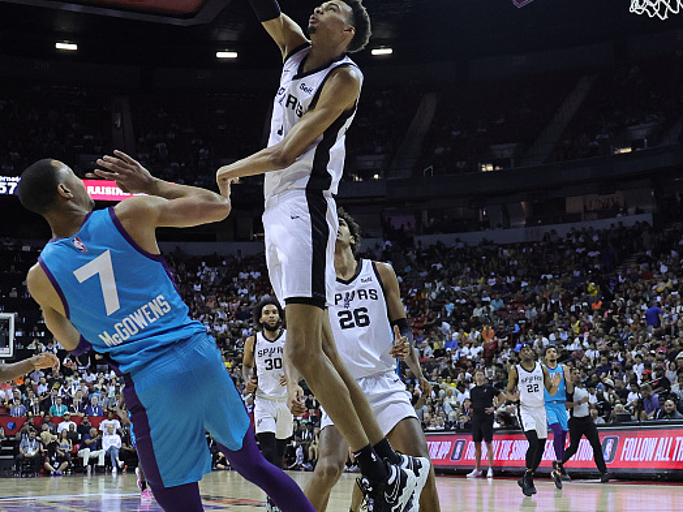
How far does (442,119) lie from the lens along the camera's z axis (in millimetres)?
35660

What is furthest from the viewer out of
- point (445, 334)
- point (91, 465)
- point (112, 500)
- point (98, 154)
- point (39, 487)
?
point (98, 154)

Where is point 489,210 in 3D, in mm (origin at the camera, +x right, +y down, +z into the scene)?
(5208, -1614, 35253)

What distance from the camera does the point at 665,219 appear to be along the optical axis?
102 ft

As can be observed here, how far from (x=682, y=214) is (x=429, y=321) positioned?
27.9 ft

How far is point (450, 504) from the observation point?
39.6 ft

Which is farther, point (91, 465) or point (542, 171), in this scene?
point (542, 171)

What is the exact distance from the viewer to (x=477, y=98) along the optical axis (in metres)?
35.9

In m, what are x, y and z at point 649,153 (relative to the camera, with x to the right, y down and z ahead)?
(9.18, -3.08, 30.08)

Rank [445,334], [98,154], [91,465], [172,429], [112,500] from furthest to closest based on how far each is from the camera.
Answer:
1. [98,154]
2. [445,334]
3. [91,465]
4. [112,500]
5. [172,429]

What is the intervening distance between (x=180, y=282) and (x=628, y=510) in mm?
23973

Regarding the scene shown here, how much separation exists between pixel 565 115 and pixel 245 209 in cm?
1181

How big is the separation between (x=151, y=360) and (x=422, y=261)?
30246mm

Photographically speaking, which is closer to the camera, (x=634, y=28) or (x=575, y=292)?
(x=575, y=292)

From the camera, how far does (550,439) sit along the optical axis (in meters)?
20.0

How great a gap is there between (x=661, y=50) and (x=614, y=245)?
25.6 ft

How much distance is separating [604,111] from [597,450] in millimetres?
20169

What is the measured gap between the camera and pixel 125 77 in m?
36.0

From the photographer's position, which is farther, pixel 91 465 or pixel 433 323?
pixel 433 323

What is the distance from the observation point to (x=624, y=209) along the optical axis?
3279 cm

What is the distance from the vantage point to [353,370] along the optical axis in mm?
6015

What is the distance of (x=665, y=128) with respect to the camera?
31.5 meters

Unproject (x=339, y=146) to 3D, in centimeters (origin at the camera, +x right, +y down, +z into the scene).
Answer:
(-1, -54, 491)
